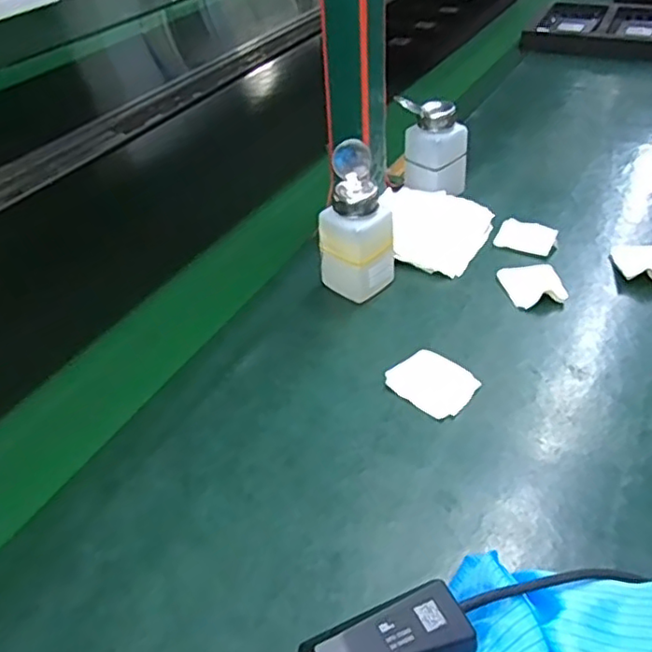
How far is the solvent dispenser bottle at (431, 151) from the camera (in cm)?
67.9
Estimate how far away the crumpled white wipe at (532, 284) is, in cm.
57.4
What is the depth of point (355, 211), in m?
0.527
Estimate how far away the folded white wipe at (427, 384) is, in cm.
48.9
